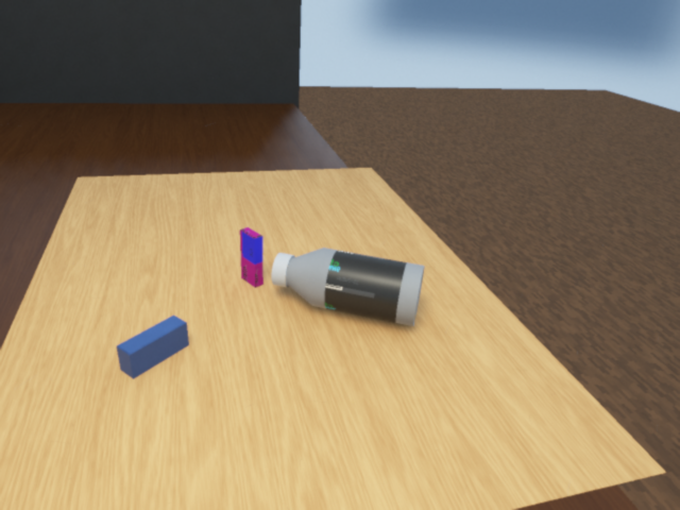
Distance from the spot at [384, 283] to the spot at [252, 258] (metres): 0.13
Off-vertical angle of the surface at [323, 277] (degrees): 32
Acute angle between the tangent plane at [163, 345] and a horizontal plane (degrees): 90
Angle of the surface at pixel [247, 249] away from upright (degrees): 0
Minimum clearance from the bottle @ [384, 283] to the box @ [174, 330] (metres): 0.09
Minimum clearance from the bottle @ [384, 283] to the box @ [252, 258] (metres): 0.02
